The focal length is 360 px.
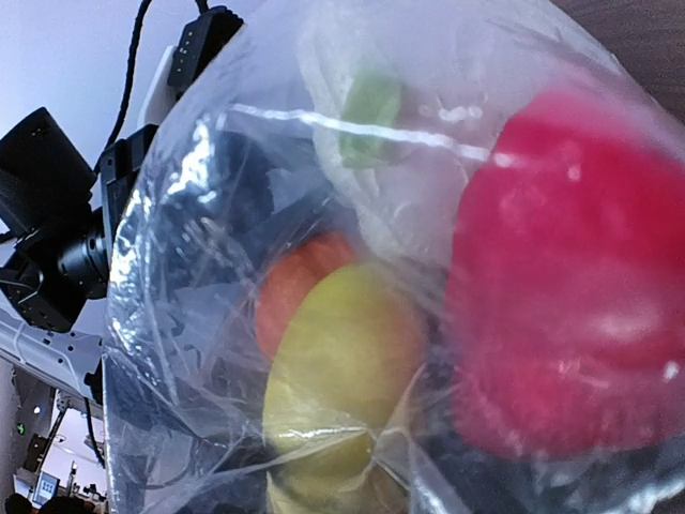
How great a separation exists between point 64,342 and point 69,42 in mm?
424

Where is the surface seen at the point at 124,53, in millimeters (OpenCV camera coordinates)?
(-320, -289, 396)

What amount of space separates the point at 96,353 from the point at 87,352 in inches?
0.44

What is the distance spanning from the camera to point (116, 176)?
4.83 inches

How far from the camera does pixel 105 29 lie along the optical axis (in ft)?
1.227

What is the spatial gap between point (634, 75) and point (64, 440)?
13.034 ft

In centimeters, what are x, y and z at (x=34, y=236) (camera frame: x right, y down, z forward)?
(-17.8, -1.1, 15.3)

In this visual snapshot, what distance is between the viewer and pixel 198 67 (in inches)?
5.81

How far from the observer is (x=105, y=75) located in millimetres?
397

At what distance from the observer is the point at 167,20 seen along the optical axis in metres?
0.400

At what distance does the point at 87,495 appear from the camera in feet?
6.114

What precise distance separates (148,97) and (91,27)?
43.1cm

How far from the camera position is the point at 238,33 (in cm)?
15.7

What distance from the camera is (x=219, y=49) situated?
0.507 ft

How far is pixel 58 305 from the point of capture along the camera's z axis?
0.183m

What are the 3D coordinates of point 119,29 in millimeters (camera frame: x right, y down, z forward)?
(-330, -326, 382)
